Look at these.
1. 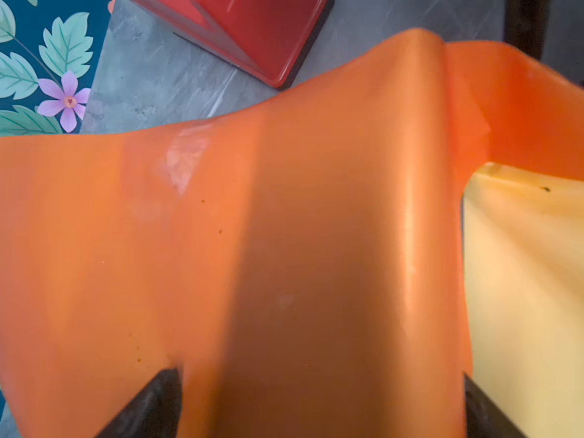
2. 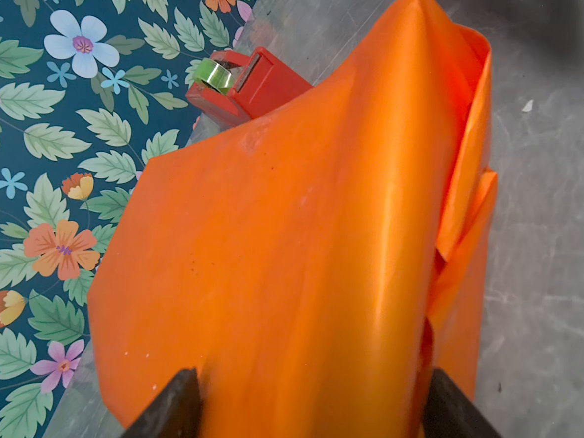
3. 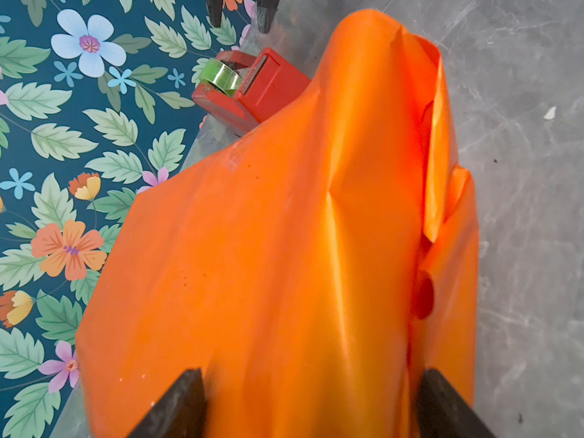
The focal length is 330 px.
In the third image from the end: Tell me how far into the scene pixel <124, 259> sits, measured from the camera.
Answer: 12.5 centimeters.
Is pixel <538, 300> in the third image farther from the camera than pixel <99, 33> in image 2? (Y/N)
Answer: N.
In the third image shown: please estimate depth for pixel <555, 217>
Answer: 12.0 centimeters.
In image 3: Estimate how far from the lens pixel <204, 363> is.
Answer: 10.4 centimeters.
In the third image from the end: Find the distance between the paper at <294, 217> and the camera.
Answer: 9.0 centimeters.
